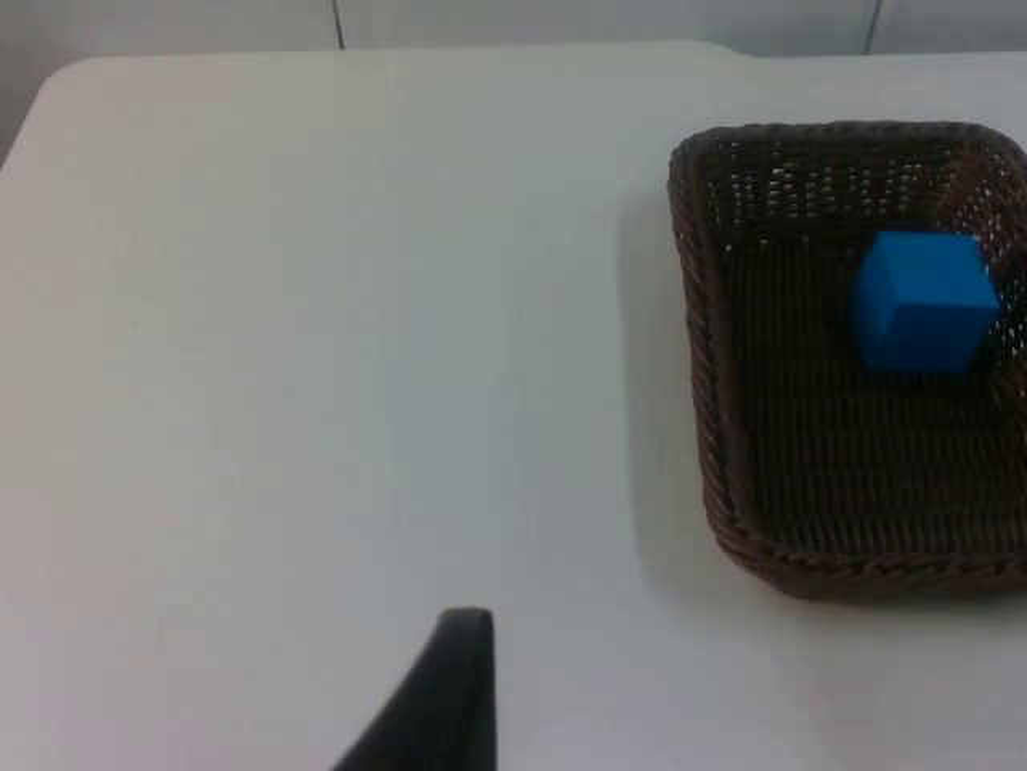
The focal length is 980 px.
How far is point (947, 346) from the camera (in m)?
0.491
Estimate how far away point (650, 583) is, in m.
0.448
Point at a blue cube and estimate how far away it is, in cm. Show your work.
Position in the image: (921, 302)
Edges: (923, 374), (927, 234)
Apparent span = sqrt((927 - 923)^2 + (374 - 234)^2) = 140 px
Actual span: about 7.0 cm
Distance = focal length * actual span / apparent span = 980 * 7.0 / 140 = 49.0 cm
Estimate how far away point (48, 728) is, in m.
0.410
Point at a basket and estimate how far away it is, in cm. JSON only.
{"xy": [694, 320], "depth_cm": 46.6}
